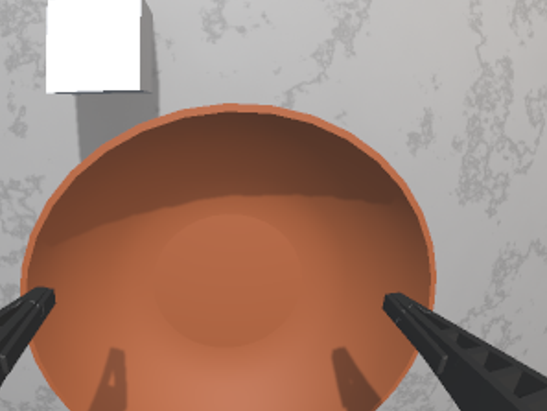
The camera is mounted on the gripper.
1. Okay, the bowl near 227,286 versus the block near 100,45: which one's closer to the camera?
Looking at the bowl near 227,286 and the block near 100,45, what sits nearer the lens is the block.
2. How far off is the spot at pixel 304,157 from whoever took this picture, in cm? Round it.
From the viewpoint of this photo, the spot at pixel 304,157 is 17 centimeters away.
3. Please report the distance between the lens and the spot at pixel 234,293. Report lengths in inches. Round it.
The depth of the spot at pixel 234,293 is 8 inches.
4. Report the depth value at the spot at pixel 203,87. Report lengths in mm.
Looking through the camera, the spot at pixel 203,87 is about 184 millimeters away.
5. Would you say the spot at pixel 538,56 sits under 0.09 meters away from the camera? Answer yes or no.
no
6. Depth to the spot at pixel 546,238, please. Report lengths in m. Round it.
The spot at pixel 546,238 sits 0.25 meters from the camera.
